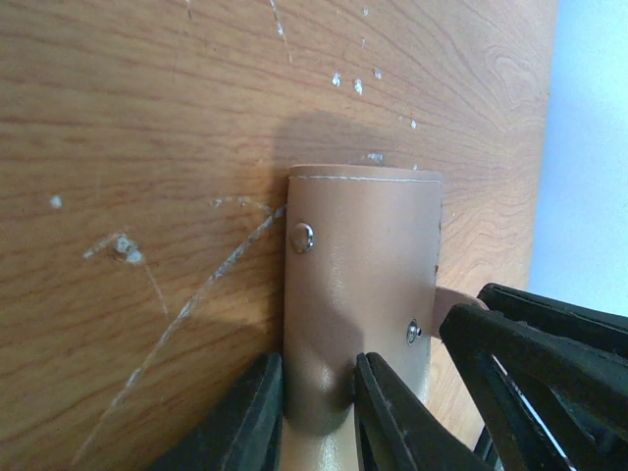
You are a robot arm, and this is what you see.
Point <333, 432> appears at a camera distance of 0.092 m.
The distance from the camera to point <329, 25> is 0.102 m.
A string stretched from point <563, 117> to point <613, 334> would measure 0.511 m.
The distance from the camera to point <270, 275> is 0.094 m.
